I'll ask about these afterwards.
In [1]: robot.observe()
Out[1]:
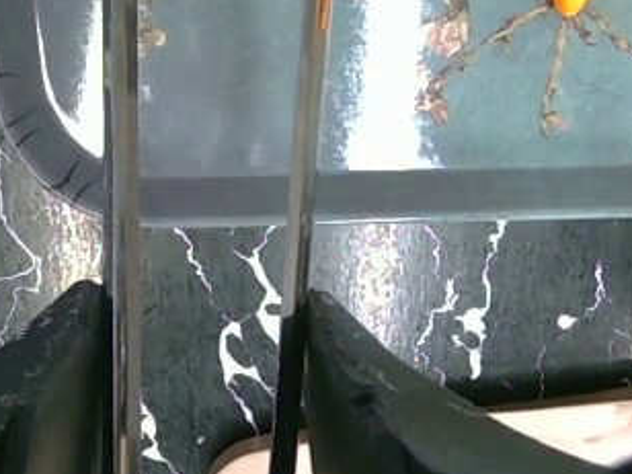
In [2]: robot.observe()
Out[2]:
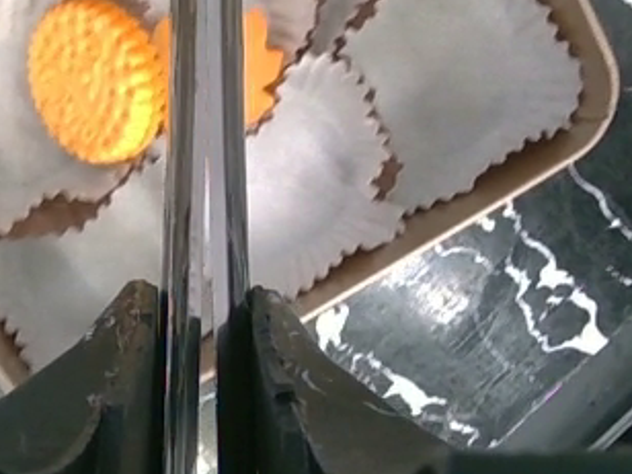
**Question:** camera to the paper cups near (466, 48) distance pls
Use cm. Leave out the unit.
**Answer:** 25.4

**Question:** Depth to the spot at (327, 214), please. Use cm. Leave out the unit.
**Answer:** 24.1

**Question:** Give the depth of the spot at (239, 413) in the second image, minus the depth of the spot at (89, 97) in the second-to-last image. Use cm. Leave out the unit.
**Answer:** -11.5

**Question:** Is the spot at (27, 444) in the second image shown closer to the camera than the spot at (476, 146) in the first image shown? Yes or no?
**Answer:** yes

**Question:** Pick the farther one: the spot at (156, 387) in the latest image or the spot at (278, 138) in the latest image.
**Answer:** spot at (278, 138) in the latest image

